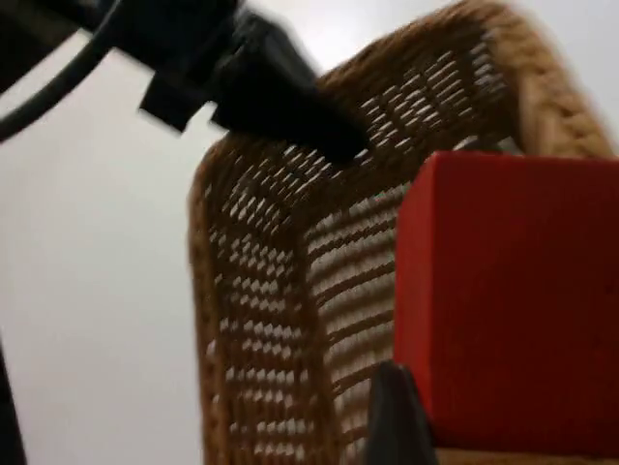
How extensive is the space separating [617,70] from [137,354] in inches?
16.32

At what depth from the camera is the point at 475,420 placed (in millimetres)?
104

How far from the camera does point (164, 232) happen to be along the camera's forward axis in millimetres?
526

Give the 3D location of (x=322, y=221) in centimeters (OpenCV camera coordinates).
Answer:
(1.0, -1.9, 40.5)

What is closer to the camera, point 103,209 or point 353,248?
point 353,248

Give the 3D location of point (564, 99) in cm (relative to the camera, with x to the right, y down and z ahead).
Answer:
(10.6, -6.2, 24.7)

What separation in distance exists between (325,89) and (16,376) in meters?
0.391

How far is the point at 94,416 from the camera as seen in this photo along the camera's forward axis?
18.31 inches

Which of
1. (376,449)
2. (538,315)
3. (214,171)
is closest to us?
(376,449)

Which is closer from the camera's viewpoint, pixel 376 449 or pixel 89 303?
pixel 376 449

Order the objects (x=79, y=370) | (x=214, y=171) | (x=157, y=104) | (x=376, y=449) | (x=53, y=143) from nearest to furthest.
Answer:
(x=376, y=449), (x=157, y=104), (x=214, y=171), (x=79, y=370), (x=53, y=143)

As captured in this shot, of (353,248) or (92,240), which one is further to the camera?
(92,240)

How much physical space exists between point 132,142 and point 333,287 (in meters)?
0.319

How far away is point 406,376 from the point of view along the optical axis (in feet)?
0.361

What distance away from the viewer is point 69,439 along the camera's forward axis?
1.526ft

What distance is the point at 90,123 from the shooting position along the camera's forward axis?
65.4 centimetres

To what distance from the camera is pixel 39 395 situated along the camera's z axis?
1.641 feet

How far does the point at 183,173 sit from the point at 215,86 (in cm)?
28.7

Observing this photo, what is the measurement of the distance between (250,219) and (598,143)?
0.218 meters

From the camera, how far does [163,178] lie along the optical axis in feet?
1.839

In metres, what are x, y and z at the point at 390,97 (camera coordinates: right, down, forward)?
(0.047, -0.088, 0.343)

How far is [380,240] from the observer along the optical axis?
1.282 ft

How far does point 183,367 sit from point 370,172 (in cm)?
20.5
